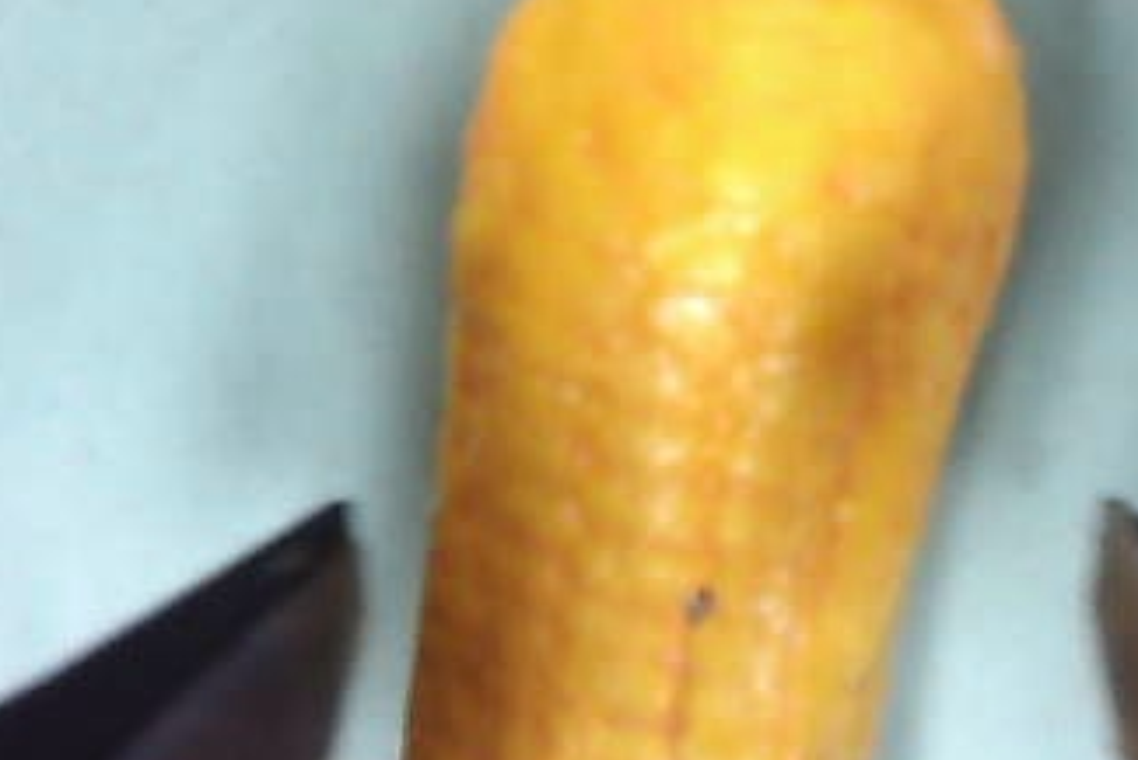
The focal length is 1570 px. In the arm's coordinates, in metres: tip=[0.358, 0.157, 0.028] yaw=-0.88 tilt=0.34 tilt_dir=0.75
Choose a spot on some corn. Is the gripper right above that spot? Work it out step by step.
Corn: pixel (705, 492)
Spot straight below the gripper: (730, 542)
Error right in the image ≈ -0.002 m
Error up in the image ≈ 0.008 m
Image right, in the arm's axes = (cos(yaw), sin(yaw)) = (cos(-0.88), sin(-0.88)) = (0.637, -0.771)
Image up, in the arm's axes = (-sin(yaw), cos(yaw)) = (0.771, 0.637)
Move = error right × image right + error up × image up = -0.002 × (0.637, -0.771) + 0.008 × (0.771, 0.637) = (0.005, 0.007) m
New position = tip + move = (0.358, 0.157) + (0.005, 0.007) = (0.363, 0.164) m
Distance to move = √(0.005² + 0.007²) = 0.009 m
Lined up (within 0.02 m)? 0.009 < 0.02, so yes
